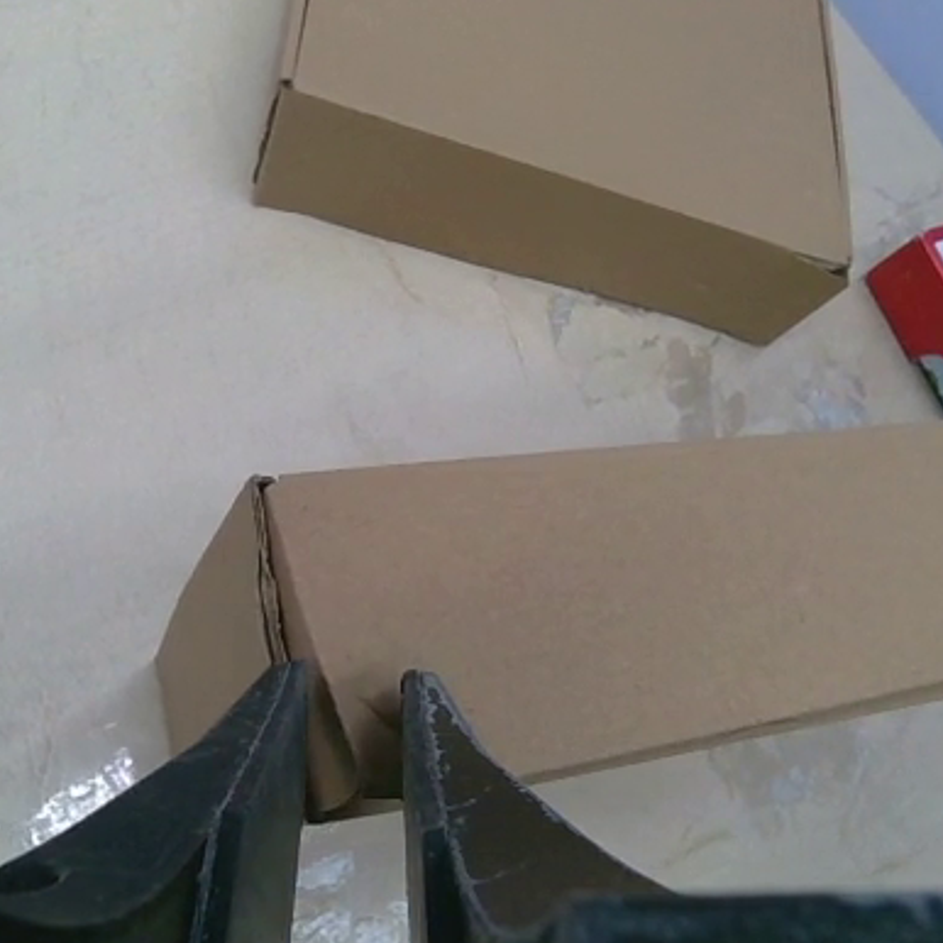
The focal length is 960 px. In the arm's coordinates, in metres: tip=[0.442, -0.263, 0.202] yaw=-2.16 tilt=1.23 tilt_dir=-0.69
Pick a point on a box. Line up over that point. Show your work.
Box: pixel (602, 116)
Spot straight below the gripper: (348, 692)
Gap right in the picture: about 0.135 m
Gap up in the picture: about 0.279 m
Picture right, in the arm's axes = (cos(yaw), sin(yaw)) = (cos(-2.16), sin(-2.16)) = (-0.556, -0.831)
Picture up, in the arm's axes = (-sin(yaw), cos(yaw)) = (0.831, -0.556)
Move = gap right * picture right + gap up * picture up = 0.135 * (-0.556, -0.831) + 0.279 * (0.831, -0.556) = (0.157, -0.267) m
Goal = tip + move = (0.442, -0.263) + (0.157, -0.267) = (0.599, -0.530) m
Length of the move = sqrt(0.157^2 + (-0.267)^2) = 0.310 m
Lined up before moving (within 0.02 m)? 0.310 >= 0.02, so no
